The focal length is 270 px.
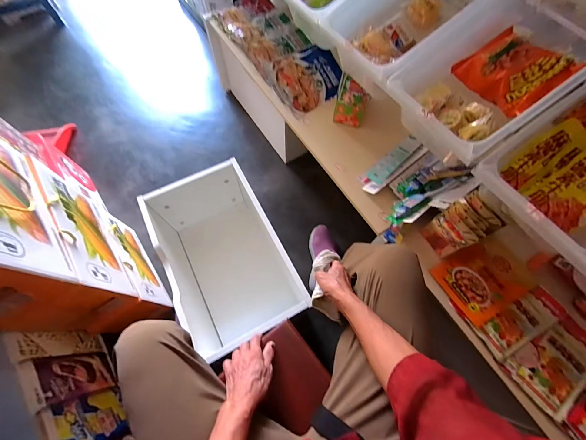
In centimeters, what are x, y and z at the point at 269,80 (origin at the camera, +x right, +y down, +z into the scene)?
(-7.1, -42.6, 81.1)

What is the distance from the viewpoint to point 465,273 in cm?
61.7

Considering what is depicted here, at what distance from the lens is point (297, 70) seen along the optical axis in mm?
794

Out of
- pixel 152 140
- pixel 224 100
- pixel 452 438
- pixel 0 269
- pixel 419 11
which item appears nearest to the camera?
pixel 452 438

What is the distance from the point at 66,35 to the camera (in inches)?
51.92

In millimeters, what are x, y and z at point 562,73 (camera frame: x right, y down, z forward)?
(454, -247, 449)

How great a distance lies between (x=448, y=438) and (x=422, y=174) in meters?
0.536

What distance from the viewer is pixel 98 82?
120.9 centimetres

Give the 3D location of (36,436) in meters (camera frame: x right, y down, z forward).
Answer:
(-0.397, 0.335, 0.412)

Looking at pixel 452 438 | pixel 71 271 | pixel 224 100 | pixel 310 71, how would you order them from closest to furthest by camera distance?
pixel 452 438 < pixel 71 271 < pixel 310 71 < pixel 224 100

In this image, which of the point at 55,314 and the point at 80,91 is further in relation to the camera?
the point at 80,91

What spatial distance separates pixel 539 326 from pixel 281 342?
0.553m

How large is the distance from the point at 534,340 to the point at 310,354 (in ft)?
1.577

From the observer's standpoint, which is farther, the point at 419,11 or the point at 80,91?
the point at 80,91

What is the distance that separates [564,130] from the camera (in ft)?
1.432

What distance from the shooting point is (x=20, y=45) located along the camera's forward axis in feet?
4.184

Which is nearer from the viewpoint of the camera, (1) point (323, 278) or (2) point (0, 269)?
(2) point (0, 269)

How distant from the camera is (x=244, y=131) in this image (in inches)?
47.05

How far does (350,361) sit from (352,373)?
20 millimetres

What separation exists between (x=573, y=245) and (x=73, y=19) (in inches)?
90.68

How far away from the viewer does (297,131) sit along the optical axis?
0.765 m

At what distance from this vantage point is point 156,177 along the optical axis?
104.6 cm

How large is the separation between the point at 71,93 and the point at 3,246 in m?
1.154
